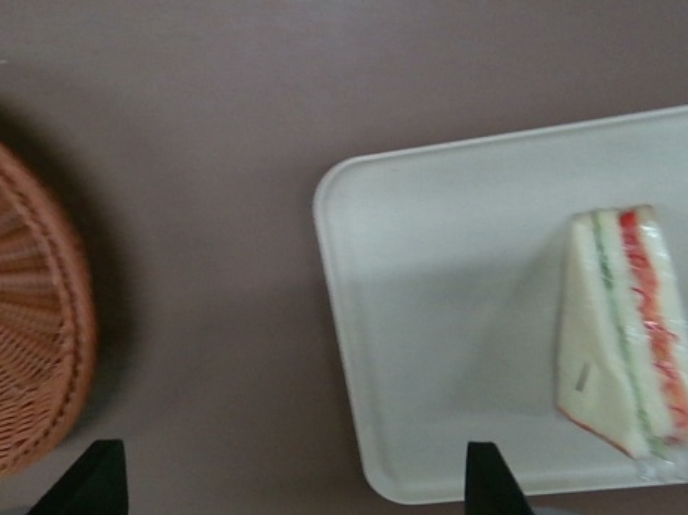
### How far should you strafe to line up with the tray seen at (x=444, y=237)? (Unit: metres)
0.079 m to the right or so.

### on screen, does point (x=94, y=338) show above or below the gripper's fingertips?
In the shot, point (x=94, y=338) is above the gripper's fingertips.

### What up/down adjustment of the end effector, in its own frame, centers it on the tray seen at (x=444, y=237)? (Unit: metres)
Move the gripper 0.033 m up.

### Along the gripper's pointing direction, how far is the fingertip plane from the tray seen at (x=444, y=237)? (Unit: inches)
8.7 in forward.

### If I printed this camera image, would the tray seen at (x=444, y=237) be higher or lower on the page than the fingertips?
In the camera image, the tray seen at (x=444, y=237) appears higher than the fingertips.

